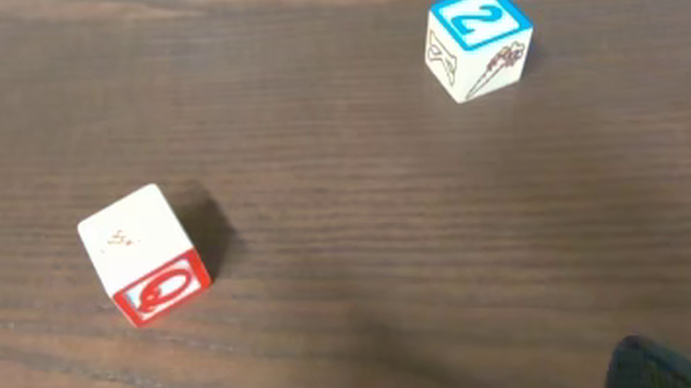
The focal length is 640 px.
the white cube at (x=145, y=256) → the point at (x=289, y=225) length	6cm
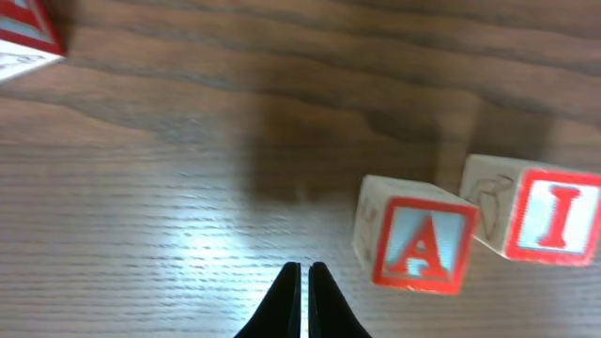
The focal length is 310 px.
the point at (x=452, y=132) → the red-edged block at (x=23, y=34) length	15cm
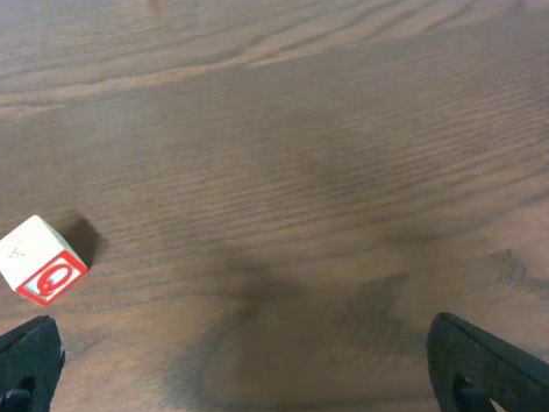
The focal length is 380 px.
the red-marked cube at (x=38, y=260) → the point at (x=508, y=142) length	28cm
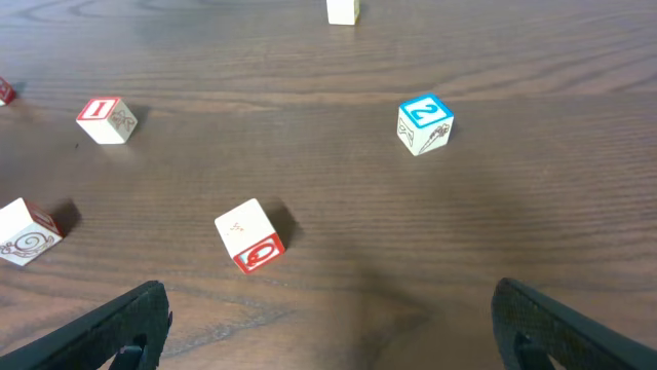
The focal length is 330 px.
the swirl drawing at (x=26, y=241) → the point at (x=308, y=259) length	20cm
